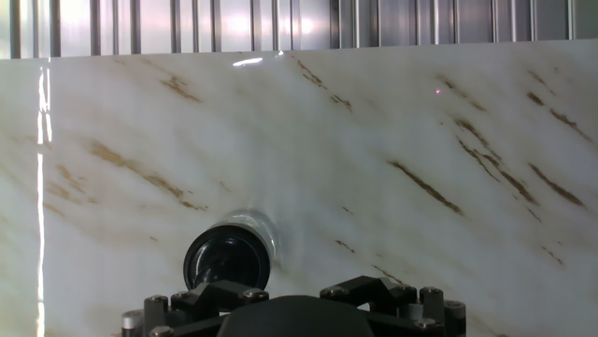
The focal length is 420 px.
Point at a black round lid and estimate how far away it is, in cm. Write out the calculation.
Position in the image: (227, 256)
Endpoints: (185, 256), (268, 256)
Apparent size = 268 - 185 = 83 px
Actual size ≈ 6.3 cm
Distance = focal length * actual size / apparent size = 420 * 6.3 / 83 = 31.9 cm
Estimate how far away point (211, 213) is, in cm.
42.9
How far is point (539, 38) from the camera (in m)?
0.439
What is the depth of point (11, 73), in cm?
42.3
